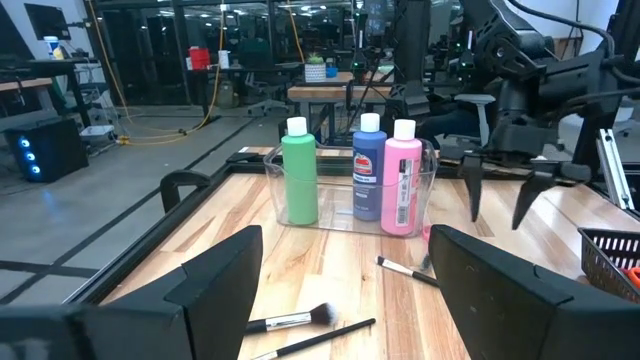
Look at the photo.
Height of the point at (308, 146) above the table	13.0 centimetres.
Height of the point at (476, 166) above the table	10.8 centimetres.
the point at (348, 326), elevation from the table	0.0 centimetres.
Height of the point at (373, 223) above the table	1.5 centimetres.
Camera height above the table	27.7 centimetres.
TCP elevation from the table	21.3 centimetres.
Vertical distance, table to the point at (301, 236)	0.0 centimetres.
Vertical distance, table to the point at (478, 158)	11.8 centimetres.
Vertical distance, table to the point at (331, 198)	4.8 centimetres.
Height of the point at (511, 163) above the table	11.2 centimetres.
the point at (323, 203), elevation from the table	3.8 centimetres.
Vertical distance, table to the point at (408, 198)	6.4 centimetres.
